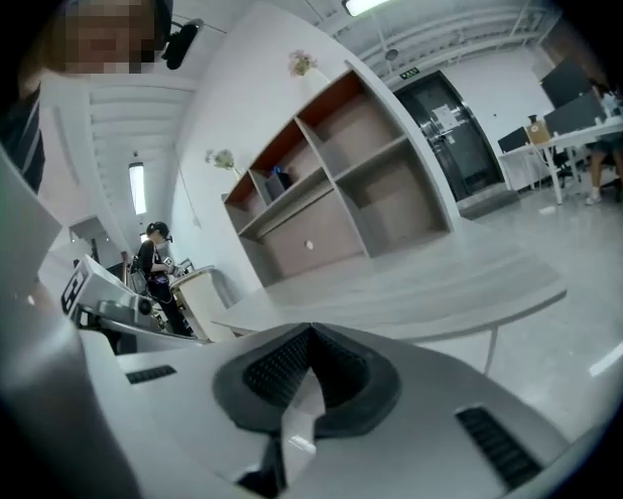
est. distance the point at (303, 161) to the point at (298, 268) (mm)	364
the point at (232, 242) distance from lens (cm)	79.2
